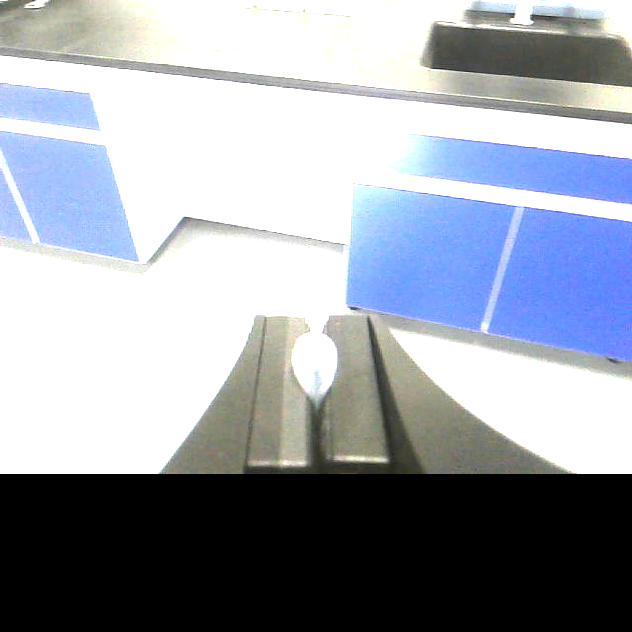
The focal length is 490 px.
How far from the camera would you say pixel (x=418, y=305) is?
1.31 m.
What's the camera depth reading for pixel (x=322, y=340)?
0.10 m.
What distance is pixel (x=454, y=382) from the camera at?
1.27 m.
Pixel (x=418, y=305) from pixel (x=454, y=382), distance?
0.21 m.
